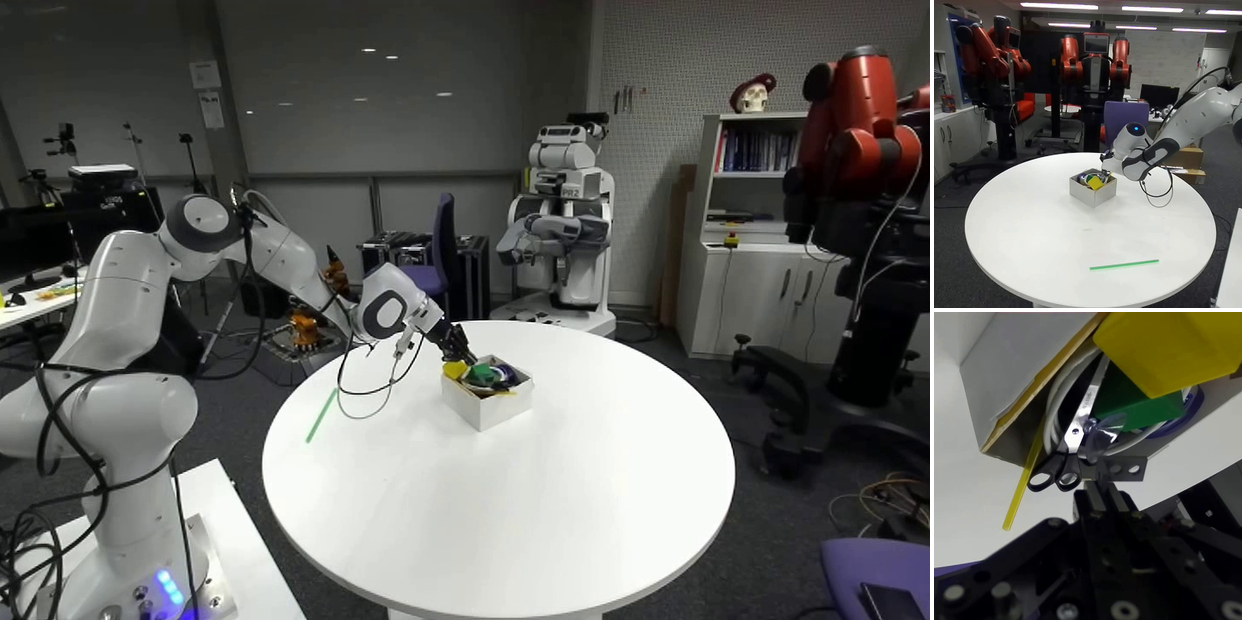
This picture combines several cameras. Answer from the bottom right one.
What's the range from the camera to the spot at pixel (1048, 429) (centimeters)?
approximately 21.5 centimeters
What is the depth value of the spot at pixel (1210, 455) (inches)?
approximately 25.8 inches
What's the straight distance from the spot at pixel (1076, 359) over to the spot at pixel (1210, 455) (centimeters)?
approximately 54.5 centimeters
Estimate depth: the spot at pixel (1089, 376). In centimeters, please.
approximately 19.4 centimeters
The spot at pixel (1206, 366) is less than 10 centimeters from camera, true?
no
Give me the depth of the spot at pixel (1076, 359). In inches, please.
approximately 7.0 inches
